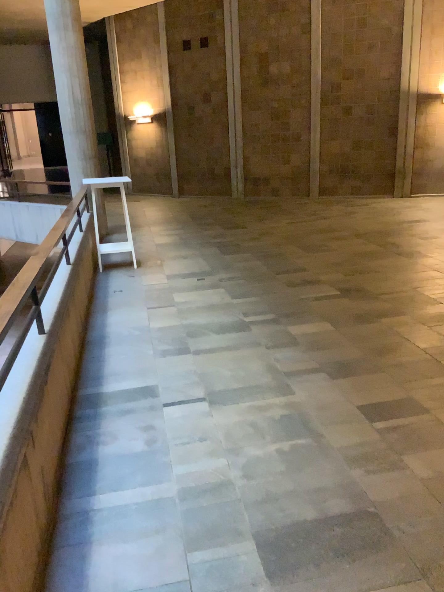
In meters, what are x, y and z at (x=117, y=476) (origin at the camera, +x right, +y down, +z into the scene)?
(-0.55, 0.99, 2.61)

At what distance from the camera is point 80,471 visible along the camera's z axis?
2.65m

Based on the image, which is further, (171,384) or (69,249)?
(69,249)

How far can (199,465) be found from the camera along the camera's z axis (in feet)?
8.79

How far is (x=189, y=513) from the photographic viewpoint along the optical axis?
7.68ft

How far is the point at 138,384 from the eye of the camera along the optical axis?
358 centimetres

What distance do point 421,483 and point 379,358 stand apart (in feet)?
4.60

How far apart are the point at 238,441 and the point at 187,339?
153 cm

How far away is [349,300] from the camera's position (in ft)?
16.2

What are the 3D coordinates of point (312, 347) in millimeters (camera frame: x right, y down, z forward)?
(742, 467, 4008)

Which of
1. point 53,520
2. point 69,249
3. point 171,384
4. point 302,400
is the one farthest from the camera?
point 69,249

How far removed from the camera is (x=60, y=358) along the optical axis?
3.12 metres

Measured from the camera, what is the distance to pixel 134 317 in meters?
4.82

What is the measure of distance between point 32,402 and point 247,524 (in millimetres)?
1185

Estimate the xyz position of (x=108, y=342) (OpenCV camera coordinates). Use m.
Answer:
(-0.98, 0.46, 4.30)

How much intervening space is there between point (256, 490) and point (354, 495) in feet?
1.56

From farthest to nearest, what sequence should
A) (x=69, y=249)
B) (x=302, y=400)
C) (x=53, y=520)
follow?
(x=69, y=249), (x=302, y=400), (x=53, y=520)

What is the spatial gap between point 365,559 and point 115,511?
3.79ft

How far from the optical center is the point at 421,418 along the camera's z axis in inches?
118

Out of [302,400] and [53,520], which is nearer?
[53,520]

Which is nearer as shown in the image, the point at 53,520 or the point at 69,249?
the point at 53,520

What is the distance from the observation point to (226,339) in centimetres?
422

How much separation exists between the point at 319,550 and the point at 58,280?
2847mm
